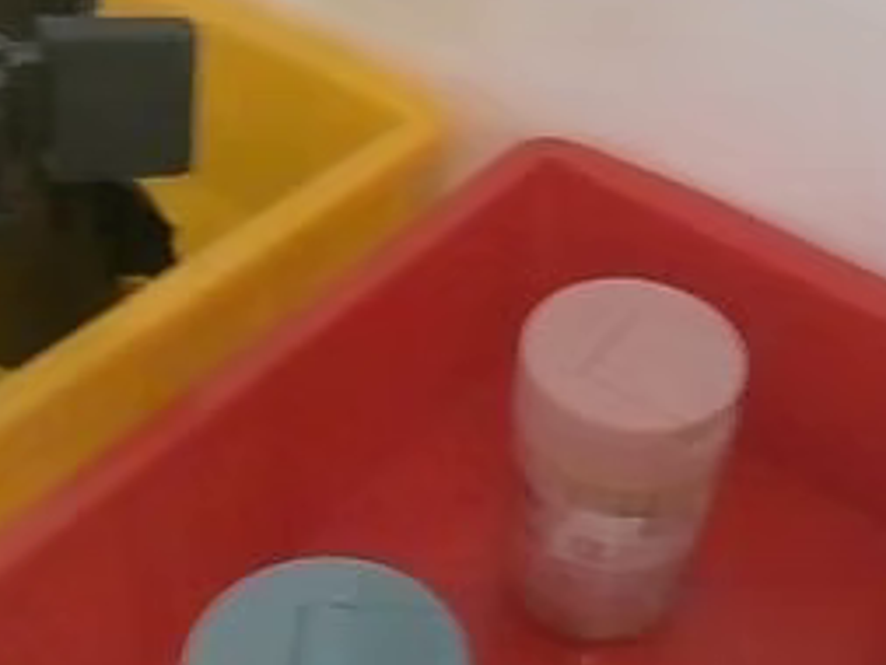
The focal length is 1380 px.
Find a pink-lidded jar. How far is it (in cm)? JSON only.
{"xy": [632, 362], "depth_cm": 30.4}
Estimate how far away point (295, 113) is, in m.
0.407
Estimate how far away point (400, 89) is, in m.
0.394
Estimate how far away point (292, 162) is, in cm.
41.8
